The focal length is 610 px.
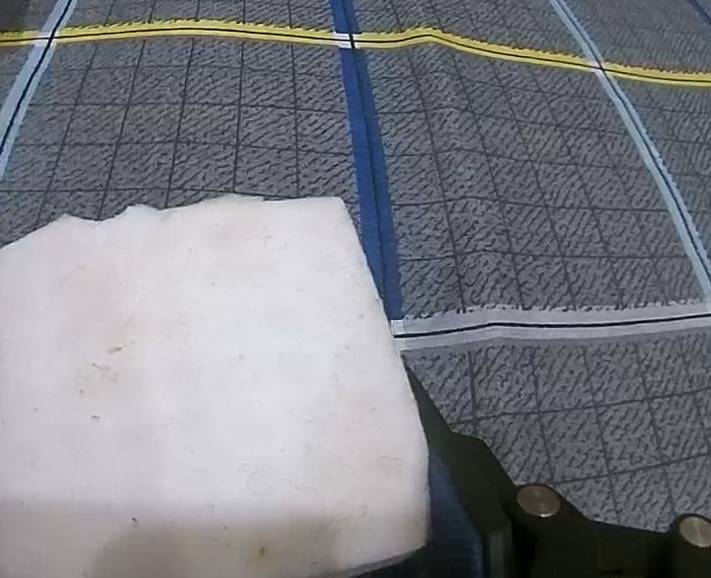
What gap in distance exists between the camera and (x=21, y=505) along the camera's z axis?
76 millimetres

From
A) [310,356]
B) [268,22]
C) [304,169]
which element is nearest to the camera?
[310,356]

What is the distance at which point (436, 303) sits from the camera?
0.14 meters

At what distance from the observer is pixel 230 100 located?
166 millimetres

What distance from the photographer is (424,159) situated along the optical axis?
0.17 m

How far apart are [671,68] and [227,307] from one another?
0.735ft

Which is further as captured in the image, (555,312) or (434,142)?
(434,142)

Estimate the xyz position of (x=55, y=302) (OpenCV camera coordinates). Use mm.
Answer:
(-50, 3, 93)

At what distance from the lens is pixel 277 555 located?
3.21 inches

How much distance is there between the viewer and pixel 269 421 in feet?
0.30

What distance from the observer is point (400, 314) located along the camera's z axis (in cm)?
13.6

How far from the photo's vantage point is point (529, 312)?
0.14m

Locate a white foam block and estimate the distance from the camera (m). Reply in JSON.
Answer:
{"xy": [188, 392], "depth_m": 0.090}

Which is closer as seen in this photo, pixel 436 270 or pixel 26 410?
pixel 26 410

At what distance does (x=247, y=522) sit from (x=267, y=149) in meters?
0.10

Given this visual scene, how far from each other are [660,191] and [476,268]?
0.262 ft

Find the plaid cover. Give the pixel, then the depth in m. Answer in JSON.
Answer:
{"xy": [533, 145], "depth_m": 0.177}

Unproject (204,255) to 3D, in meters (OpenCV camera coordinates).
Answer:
(-0.026, -0.006, 0.104)

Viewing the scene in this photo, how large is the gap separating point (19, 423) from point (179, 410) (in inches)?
1.00
